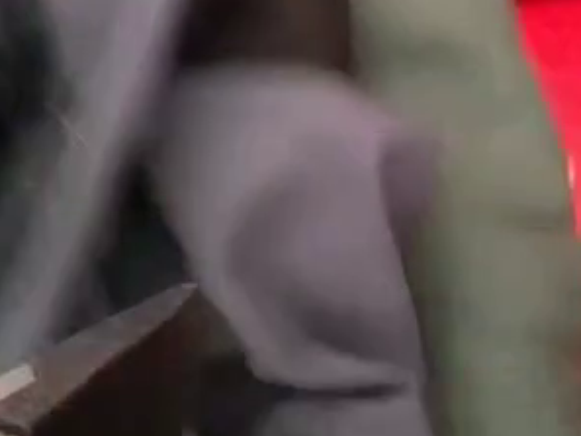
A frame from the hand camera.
Prompt: What's the range from the camera to the surface at (x=482, y=225), in millimetres? Digits only.
Response: 141

Prompt: Find the depth of the surface at (x=104, y=388). Use millimetres. Digits only.
Response: 74

Prompt: The surface at (x=12, y=392) from the surface at (x=488, y=251), distance, in millimetres? Digits only.
Response: 101

Prompt: quick check: the surface at (x=290, y=358) or the surface at (x=488, y=251) closer to cam?
Response: surface at (x=290, y=358)

